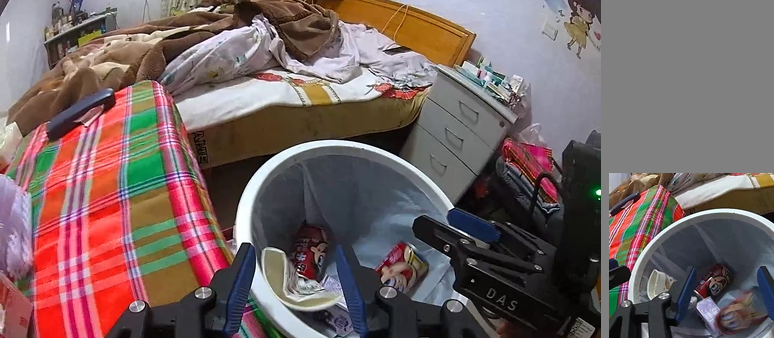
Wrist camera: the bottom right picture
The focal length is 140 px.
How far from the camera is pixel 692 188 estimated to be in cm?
61.4

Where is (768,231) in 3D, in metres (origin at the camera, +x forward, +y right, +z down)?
(0.164, 0.106, -0.033)

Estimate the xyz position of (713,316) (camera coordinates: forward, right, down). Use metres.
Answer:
(0.211, 0.031, 0.103)

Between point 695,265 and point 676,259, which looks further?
point 695,265

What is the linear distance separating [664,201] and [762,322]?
0.422m

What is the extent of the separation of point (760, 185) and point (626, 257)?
564mm

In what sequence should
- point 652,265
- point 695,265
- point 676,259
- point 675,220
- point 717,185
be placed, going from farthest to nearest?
point 717,185, point 675,220, point 695,265, point 676,259, point 652,265

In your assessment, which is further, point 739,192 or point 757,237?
point 739,192

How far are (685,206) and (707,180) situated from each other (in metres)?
0.192

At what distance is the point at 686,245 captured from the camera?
270 mm

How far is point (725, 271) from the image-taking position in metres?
0.286

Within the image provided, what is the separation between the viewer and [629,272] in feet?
0.465

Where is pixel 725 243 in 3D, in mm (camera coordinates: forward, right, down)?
(254, 64, -24)

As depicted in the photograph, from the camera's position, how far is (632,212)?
39.5cm

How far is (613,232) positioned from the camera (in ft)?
1.195

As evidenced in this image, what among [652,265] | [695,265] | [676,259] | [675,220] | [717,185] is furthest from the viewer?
[717,185]

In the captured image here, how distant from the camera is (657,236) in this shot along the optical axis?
0.795 ft

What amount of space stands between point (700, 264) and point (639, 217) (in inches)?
8.36

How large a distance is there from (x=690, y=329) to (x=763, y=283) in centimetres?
19.2

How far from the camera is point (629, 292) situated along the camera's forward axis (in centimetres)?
18.6

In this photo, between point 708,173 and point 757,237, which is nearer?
point 757,237

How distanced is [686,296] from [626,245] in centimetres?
24.4

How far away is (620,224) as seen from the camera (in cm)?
38.1
